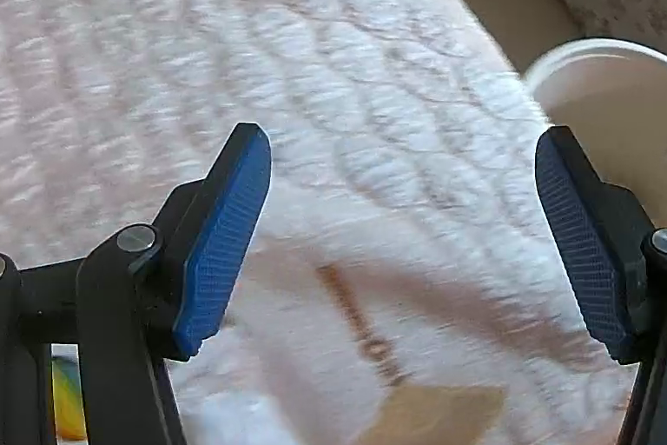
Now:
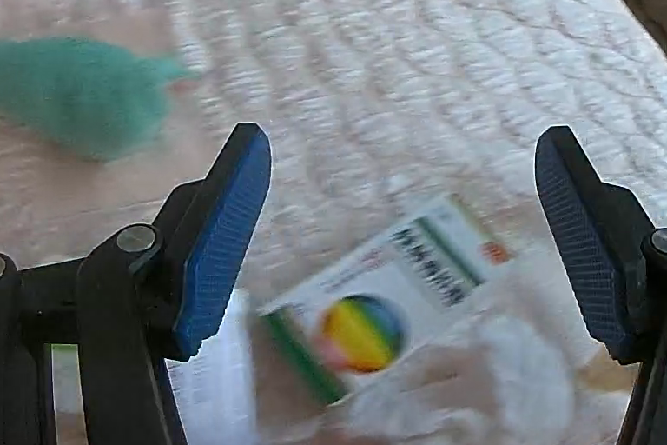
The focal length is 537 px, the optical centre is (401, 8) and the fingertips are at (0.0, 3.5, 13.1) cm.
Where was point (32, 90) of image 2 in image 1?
out of view
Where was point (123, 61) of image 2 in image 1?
out of view
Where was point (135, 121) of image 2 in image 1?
out of view
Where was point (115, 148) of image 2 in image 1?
out of view
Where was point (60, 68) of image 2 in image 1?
out of view
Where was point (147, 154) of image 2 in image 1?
out of view
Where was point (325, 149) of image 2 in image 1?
[62, 179]
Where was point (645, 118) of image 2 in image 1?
[454, 130]
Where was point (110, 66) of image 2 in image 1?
out of view
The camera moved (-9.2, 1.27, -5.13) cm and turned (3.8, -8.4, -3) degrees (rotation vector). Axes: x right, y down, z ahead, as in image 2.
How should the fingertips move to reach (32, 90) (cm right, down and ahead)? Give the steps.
Same point in image 1: out of view, so can't triangulate
Estimated depth ≈ 21.6 cm
Right of the camera ≈ -18.1 cm
Down from the camera ≈ 4.1 cm
From the fingertips = (right, down, depth) - fingertips = (-18.1, 4.1, 21.6) - (0.0, 3.5, 13.1) = (-18.1, 0.6, 8.5) cm
Between the fingers? no
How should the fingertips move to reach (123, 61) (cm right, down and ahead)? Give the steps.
Same point in image 1: out of view, so can't triangulate
Estimated depth ≈ 22.9 cm
Right of the camera ≈ -13.1 cm
Down from the camera ≈ 2.5 cm
From the fingertips = (right, down, depth) - fingertips = (-13.1, 2.5, 22.9) - (0.0, 3.5, 13.1) = (-13.1, -1.0, 9.8) cm
Between the fingers? no
